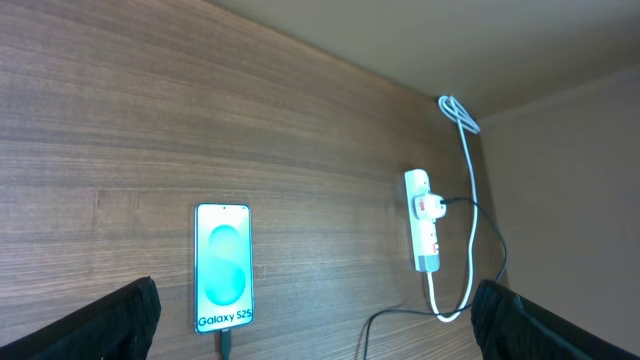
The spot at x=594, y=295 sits 733 millimeters from the camera.
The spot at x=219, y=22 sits 464 millimeters from the camera.
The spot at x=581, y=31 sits 607 millimeters from the camera.
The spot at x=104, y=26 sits 363 millimeters from the camera.
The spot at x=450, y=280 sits 695 millimeters from the camera.
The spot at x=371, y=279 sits 545 millimeters from the camera.
